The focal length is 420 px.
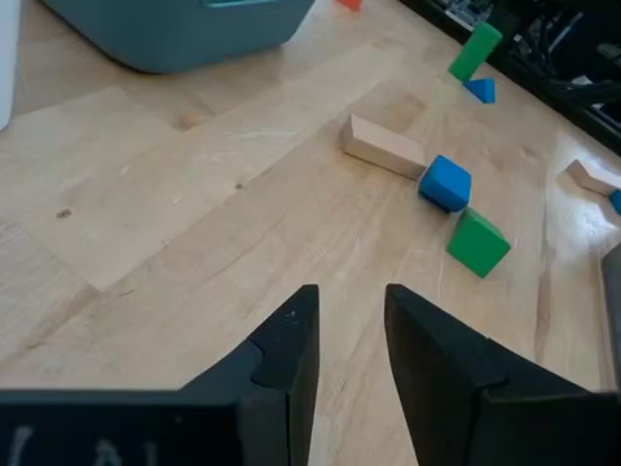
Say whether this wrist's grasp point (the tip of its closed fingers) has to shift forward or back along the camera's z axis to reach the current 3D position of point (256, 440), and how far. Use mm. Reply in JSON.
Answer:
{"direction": "back", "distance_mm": 67}

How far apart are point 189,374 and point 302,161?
0.502 ft

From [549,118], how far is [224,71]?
48.0cm

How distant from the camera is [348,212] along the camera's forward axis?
0.248 metres

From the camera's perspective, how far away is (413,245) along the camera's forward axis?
255 millimetres

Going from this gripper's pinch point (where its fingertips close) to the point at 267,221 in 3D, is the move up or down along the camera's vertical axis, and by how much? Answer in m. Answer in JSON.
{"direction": "up", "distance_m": 0.026}

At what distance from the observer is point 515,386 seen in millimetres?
58

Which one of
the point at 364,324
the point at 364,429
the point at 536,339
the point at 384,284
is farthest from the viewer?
the point at 536,339

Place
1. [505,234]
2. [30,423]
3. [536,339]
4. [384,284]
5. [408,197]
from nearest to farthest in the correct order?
[30,423], [384,284], [536,339], [408,197], [505,234]

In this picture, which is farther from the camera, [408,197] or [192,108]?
[408,197]

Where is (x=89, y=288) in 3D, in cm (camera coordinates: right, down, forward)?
(-8.1, 2.0, 15.3)

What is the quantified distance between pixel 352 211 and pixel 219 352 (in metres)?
0.125

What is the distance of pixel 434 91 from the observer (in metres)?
0.447

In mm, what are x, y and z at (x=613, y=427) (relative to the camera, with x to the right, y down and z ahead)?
(26, 17, 35)

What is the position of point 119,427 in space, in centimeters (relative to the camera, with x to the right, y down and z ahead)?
(-1.6, 1.7, 3.6)

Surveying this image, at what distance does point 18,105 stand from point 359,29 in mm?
379

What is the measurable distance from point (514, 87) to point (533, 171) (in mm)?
236

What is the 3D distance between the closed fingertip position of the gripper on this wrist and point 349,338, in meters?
0.085

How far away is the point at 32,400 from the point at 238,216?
0.573ft

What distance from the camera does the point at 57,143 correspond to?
190mm

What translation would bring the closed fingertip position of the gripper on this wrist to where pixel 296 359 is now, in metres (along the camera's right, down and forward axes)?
(-0.012, 0.000, -0.042)

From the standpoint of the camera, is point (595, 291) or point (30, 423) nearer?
point (30, 423)

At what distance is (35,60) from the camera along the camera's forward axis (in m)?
0.218

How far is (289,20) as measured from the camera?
0.316 m

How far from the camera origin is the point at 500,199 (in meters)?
0.348

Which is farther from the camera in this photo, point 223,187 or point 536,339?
point 536,339

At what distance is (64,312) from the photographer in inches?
5.64
